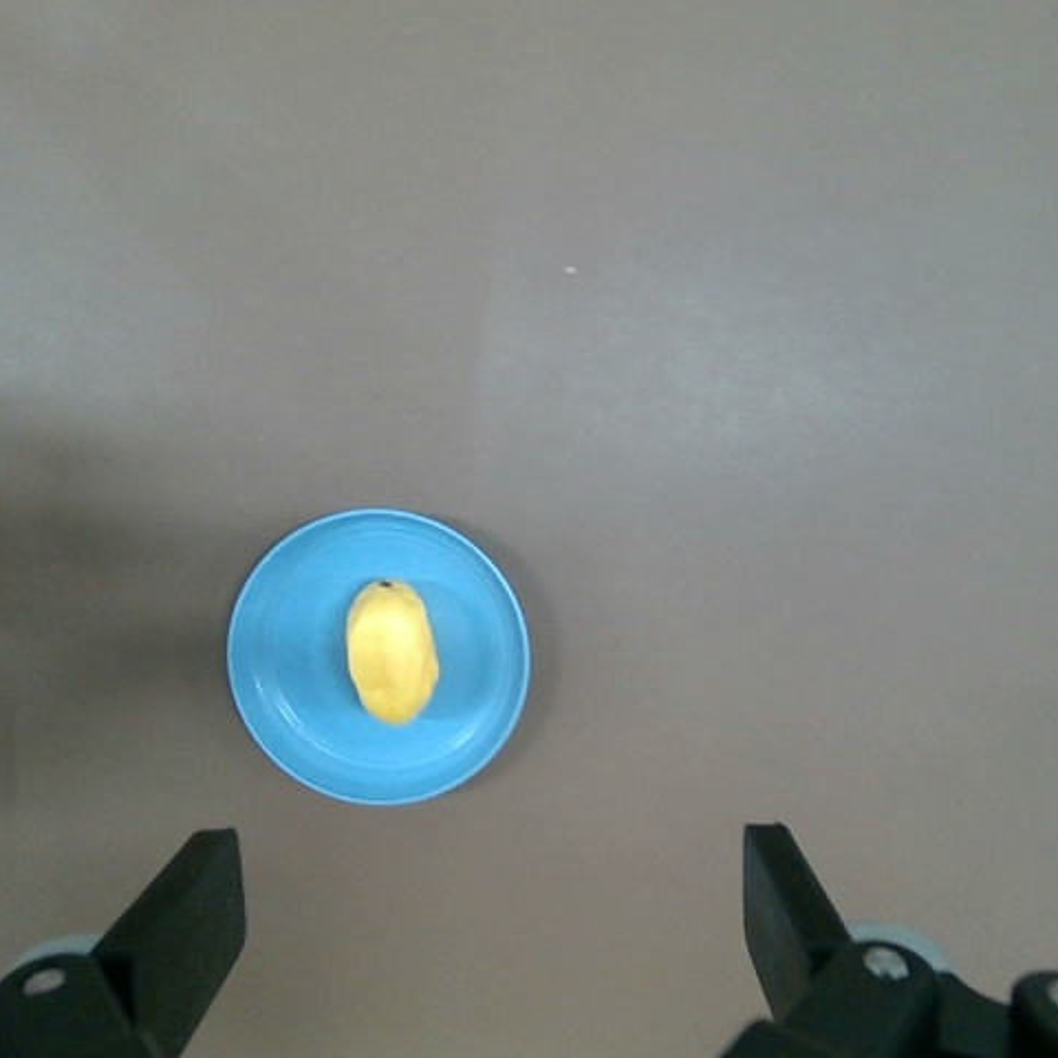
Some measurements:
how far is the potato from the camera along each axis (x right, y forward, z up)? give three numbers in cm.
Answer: (-9.7, 51.6, -7.0)
